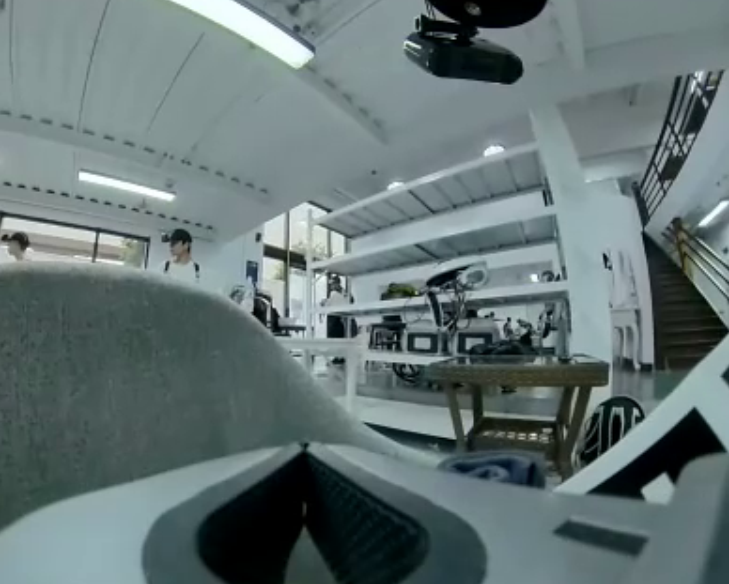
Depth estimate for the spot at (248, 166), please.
321.1 centimeters.
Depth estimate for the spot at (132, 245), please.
380.1 centimeters.
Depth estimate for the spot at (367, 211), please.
246.6 centimeters.
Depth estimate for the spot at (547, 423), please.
129.7 centimeters.
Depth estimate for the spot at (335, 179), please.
373.6 centimeters.
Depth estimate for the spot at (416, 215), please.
259.9 centimeters.
